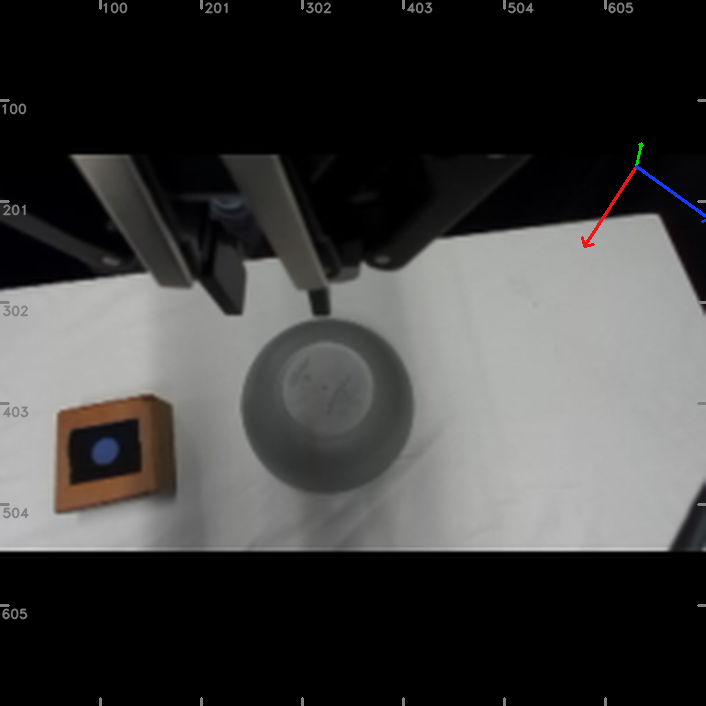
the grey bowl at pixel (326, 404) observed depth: 13.4 in
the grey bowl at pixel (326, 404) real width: 6.4 in
